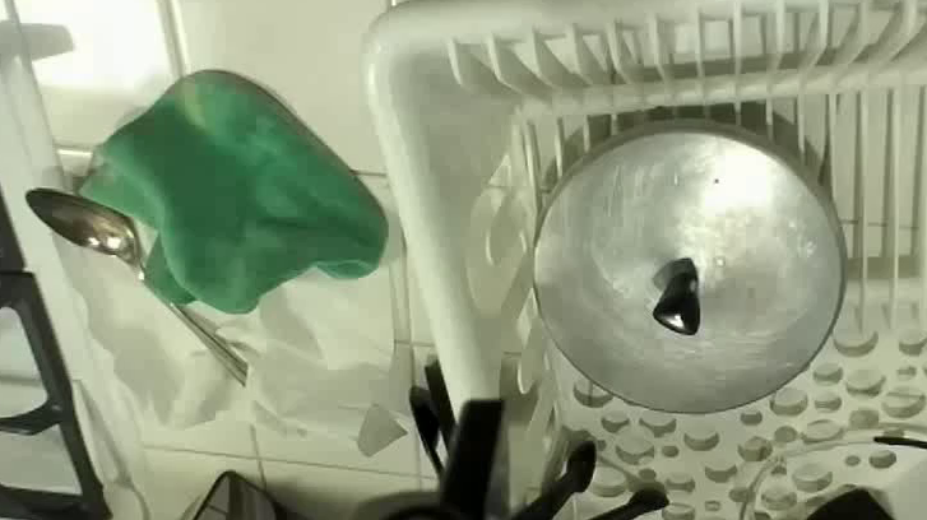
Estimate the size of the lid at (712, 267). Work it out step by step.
Real size ≈ 15.1 cm
Edge pixels: (534, 267), (843, 267)
Apparent size = 843 − 534 = 309 px
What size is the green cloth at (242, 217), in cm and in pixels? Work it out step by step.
Real size ≈ 11.7 cm
Edge pixels: (151, 106), (292, 279)
Apparent size = √((292 − 151)² + (279 − 106)²) = 223 px
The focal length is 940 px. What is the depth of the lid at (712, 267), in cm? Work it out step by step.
Distance from the camera = focal length × real size ÷ apparent size = 940 × 15.1 ÷ 309 = 45.9 cm
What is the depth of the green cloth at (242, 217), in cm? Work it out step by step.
Distance from the camera = focal length × real size ÷ apparent size = 940 × 11.7 ÷ 223 = 49.3 cm
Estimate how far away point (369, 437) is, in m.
0.58
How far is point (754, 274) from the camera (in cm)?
45.5
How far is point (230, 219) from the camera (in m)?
0.51
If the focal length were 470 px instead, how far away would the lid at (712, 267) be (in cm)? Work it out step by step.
Distance from the camera = focal length × real size ÷ apparent size = 470 × 15.1 ÷ 309 = 23.0 cm
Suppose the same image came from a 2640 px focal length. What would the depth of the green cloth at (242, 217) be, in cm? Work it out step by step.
Distance from the camera = focal length × real size ÷ apparent size = 2640 × 11.7 ÷ 223 = 138.5 cm
